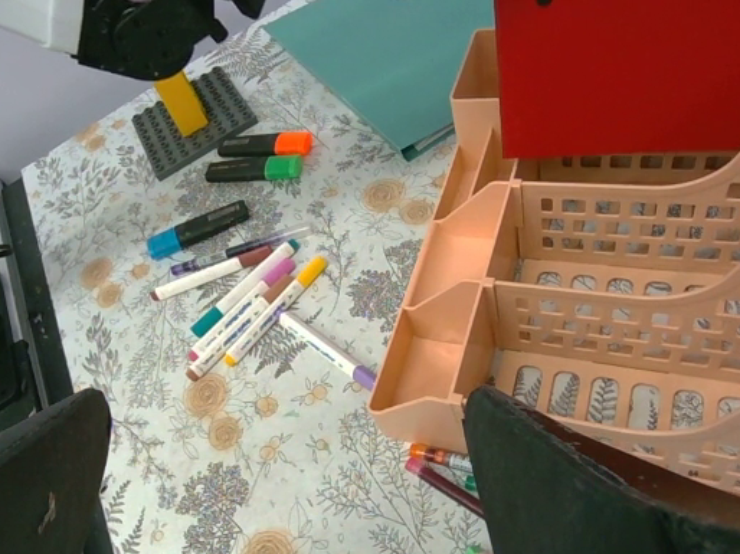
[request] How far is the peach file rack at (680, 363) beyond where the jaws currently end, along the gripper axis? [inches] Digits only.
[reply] 5.7
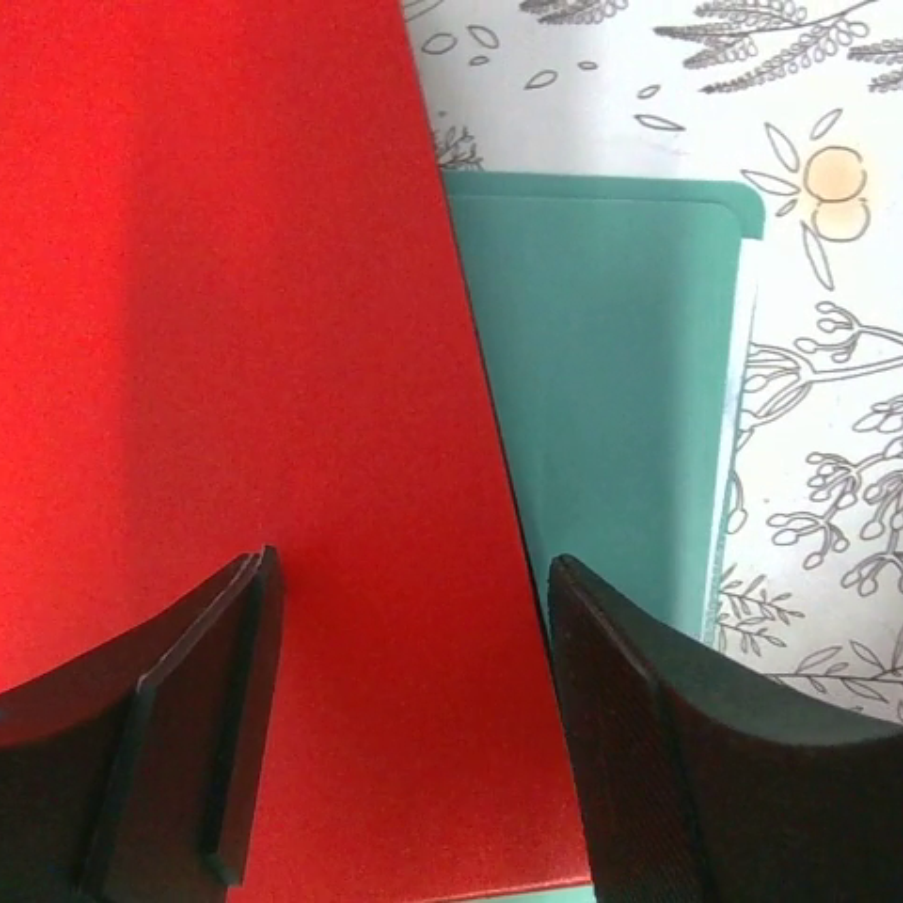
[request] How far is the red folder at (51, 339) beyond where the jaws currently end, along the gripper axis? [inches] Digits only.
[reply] 1.5
